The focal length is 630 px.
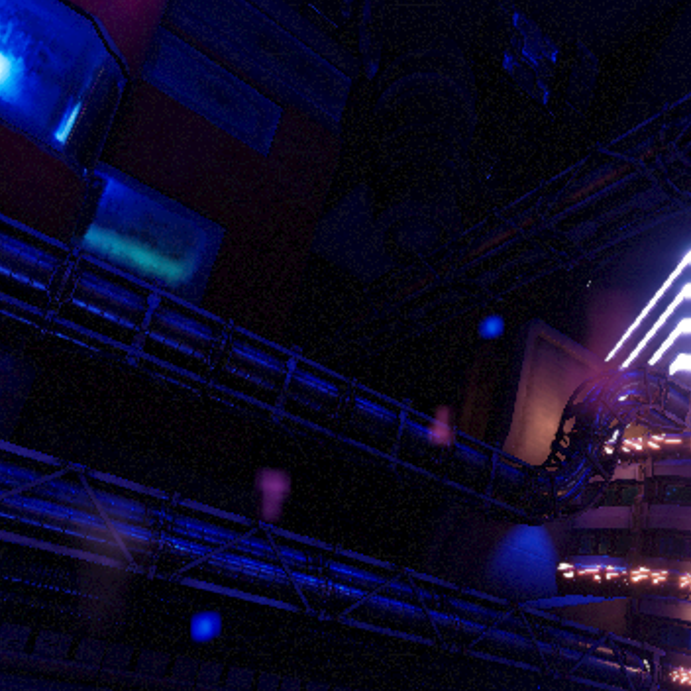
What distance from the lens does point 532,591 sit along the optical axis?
114 feet

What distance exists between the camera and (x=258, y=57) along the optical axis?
38.5 metres

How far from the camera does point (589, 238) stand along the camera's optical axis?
952 inches

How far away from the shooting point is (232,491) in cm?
2958

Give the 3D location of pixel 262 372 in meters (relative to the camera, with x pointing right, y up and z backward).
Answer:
(-2.86, -1.11, -22.22)

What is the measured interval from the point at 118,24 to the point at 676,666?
120 feet

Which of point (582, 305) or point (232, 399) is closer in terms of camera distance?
point (232, 399)

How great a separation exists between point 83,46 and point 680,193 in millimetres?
20804

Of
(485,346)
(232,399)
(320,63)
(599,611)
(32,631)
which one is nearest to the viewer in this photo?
(32,631)

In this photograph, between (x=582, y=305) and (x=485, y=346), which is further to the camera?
(x=582, y=305)

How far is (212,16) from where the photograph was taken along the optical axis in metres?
37.6

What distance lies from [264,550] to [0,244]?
1155 cm

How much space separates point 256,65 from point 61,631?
3190cm

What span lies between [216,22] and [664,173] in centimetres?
2682

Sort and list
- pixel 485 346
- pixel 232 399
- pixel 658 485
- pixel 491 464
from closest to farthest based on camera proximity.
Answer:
pixel 232 399, pixel 491 464, pixel 658 485, pixel 485 346

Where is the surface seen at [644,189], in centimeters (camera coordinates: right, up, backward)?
(970, 481, -2108)

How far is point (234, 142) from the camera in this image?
3575 centimetres

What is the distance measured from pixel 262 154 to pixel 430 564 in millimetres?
23735

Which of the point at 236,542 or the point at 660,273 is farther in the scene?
the point at 660,273

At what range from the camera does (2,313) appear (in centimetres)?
1944

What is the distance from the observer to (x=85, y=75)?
24.3 metres

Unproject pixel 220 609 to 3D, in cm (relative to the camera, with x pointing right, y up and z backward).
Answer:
(-357, -763, -1712)

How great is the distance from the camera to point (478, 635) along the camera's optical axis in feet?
64.1
